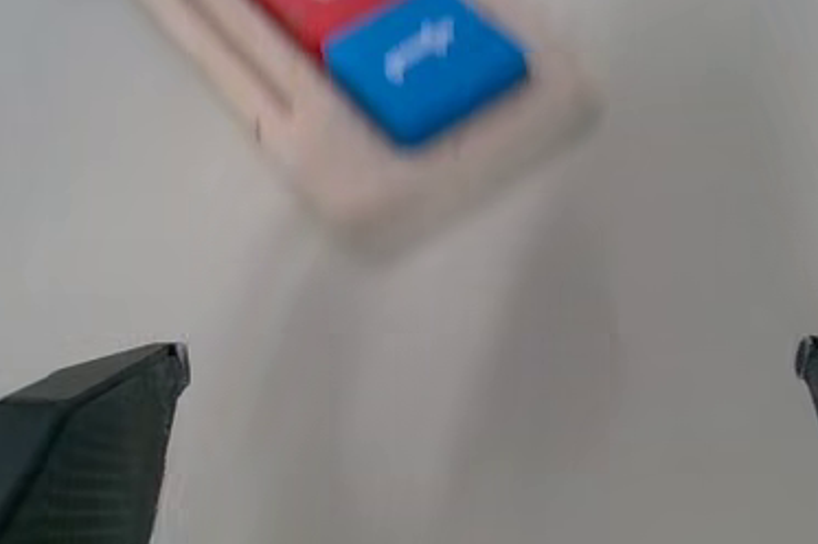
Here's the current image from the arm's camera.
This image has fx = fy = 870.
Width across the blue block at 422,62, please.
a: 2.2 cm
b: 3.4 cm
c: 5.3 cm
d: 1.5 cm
b
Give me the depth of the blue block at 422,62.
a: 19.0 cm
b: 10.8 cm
a
